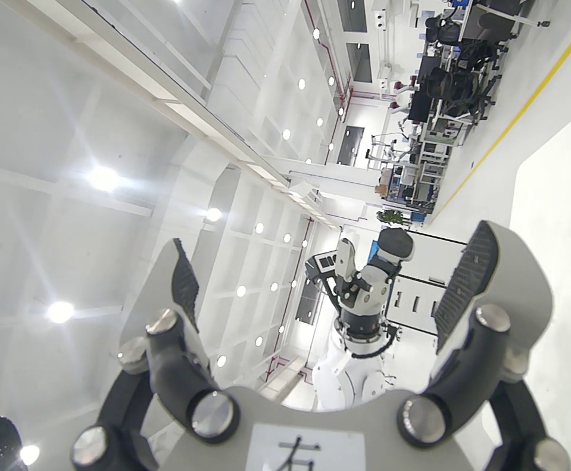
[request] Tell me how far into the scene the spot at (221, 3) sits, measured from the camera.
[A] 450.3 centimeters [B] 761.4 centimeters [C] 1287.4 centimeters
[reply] A
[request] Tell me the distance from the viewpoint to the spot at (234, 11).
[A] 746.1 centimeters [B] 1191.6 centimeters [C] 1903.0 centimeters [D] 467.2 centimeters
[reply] D
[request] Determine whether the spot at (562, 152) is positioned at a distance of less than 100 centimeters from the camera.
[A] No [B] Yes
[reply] B
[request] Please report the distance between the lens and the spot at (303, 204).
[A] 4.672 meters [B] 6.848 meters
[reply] B
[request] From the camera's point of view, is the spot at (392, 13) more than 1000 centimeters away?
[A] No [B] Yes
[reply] A
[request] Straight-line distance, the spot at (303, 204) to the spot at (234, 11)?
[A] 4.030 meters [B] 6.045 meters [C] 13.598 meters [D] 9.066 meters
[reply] A
